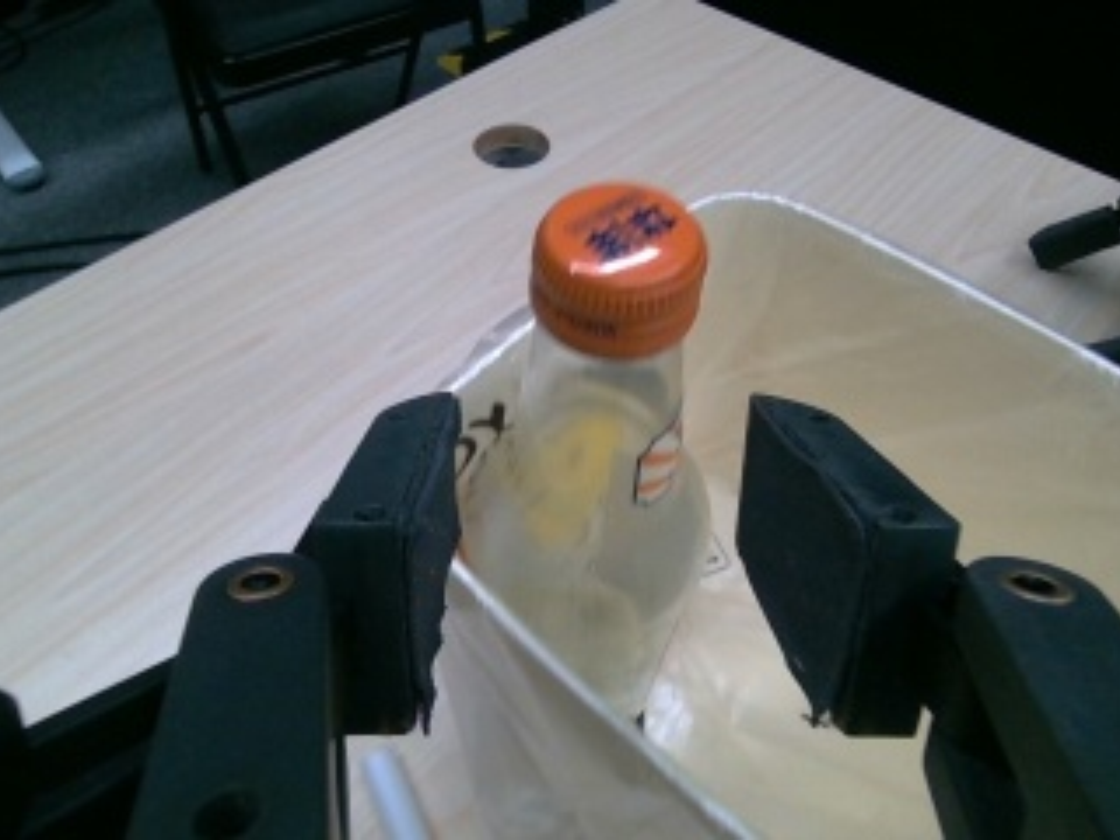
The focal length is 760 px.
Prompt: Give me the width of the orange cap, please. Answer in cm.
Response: About 2.7 centimetres

